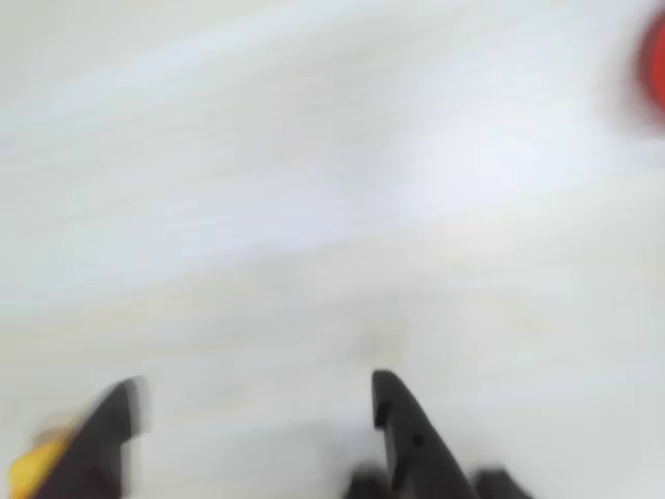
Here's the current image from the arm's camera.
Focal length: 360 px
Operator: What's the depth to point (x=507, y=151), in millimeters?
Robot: 178
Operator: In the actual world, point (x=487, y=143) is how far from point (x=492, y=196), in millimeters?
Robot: 25
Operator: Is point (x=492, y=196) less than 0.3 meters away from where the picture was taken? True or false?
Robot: True
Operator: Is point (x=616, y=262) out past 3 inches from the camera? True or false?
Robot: True
